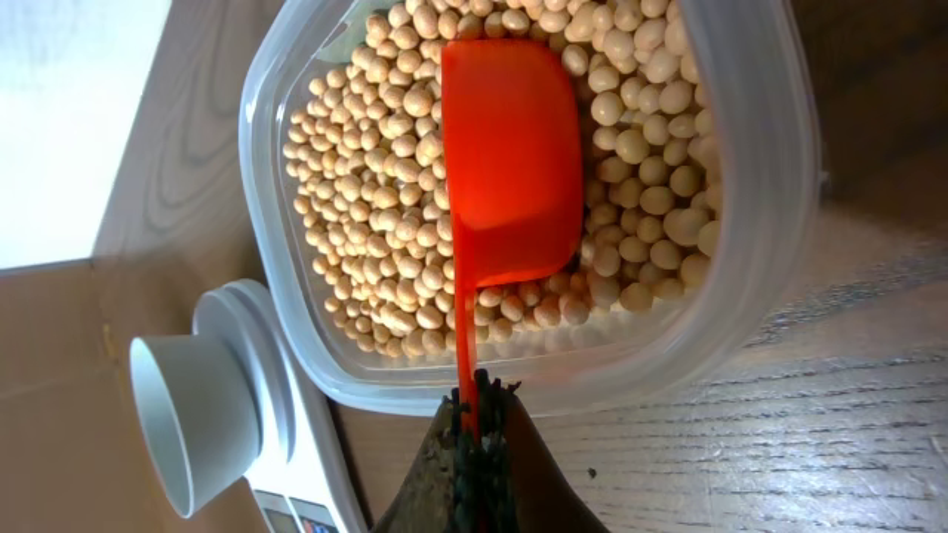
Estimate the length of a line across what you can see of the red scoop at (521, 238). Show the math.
True span ≈ 2.9 cm
Endpoints: (453, 243), (579, 235)
Apparent span = √((579 - 453)² + (243 - 235)²) = 126 px
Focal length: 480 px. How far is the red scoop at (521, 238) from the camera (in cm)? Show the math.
Distance from the camera = focal length × true span / apparent span = 480 × 2.9 / 126 = 11.0 cm
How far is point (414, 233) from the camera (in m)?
0.15
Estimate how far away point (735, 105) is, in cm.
6.5
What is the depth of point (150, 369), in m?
0.34
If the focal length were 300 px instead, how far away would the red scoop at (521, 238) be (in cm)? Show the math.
Distance from the camera = focal length × true span / apparent span = 300 × 2.9 / 126 = 6.9 cm
